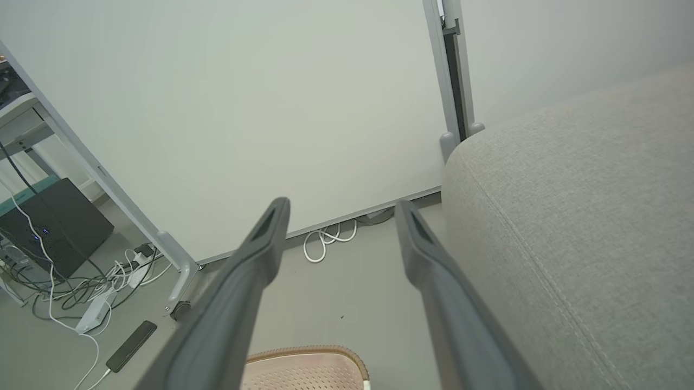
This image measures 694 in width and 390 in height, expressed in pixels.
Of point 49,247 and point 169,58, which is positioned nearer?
point 169,58

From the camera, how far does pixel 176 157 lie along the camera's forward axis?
28.88 inches

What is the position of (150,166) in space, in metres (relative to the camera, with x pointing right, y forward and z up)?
(-0.559, 0.748, 0.076)

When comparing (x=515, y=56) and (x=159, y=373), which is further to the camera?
(x=515, y=56)

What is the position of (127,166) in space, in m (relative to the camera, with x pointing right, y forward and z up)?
(-0.628, 0.745, 0.078)

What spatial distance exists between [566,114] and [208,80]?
2.354 feet

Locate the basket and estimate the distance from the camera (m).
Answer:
[309,371], 0.461 m

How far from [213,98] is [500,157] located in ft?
2.109

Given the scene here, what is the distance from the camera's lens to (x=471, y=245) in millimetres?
347

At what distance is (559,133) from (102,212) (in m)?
3.245

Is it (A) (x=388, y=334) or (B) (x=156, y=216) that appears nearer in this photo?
(A) (x=388, y=334)

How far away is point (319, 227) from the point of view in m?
0.871

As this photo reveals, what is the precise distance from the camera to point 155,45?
586 millimetres

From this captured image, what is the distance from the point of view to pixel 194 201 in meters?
0.812

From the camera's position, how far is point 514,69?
0.626 m

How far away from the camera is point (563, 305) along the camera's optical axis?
19.9 cm

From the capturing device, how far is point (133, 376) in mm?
714

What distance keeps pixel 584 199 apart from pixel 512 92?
530mm
